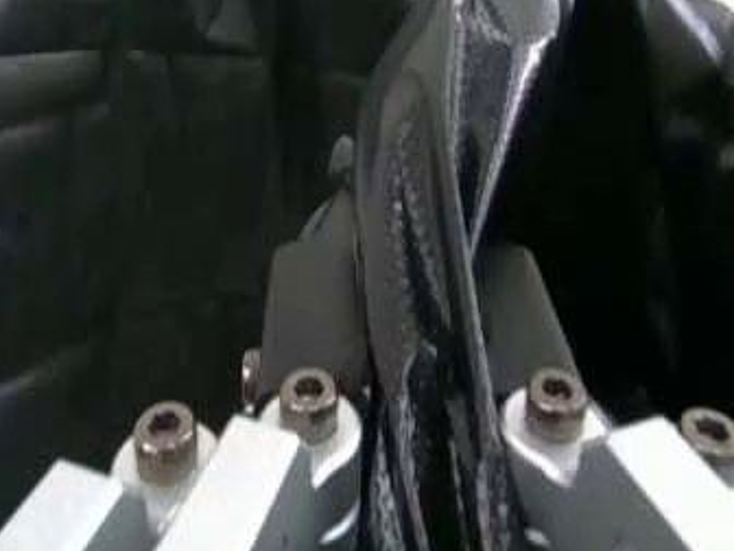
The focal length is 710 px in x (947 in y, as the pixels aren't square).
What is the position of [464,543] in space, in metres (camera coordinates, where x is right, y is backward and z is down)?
(0.012, -0.093, 0.025)

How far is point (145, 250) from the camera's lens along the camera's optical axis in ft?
1.32

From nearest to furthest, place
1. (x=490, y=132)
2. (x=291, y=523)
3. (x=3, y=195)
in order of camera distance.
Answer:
(x=291, y=523), (x=490, y=132), (x=3, y=195)

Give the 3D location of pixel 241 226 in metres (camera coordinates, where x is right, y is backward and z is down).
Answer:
(-0.079, -0.442, -0.023)

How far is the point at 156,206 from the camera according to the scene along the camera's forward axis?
402 mm

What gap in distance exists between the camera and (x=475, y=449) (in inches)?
3.62

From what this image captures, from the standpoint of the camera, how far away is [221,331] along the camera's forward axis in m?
0.45

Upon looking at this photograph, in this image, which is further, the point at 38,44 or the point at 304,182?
the point at 304,182

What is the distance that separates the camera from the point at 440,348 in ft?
0.32

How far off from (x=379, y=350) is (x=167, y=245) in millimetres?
336

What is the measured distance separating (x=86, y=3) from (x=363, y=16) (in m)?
0.16

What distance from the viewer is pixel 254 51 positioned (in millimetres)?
426

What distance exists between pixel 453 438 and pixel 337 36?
361mm

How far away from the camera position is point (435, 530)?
94 mm

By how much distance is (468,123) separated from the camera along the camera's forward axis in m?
0.11

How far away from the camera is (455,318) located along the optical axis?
0.319ft

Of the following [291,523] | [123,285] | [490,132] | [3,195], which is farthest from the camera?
[123,285]

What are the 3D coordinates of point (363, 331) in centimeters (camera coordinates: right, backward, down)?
(-0.1, -10.3, 0.6)

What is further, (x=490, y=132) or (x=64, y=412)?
(x=64, y=412)

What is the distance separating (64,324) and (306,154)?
0.17 metres

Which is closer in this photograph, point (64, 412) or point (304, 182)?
point (64, 412)

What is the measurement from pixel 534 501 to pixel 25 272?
316 mm

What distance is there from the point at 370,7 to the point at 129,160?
0.16m
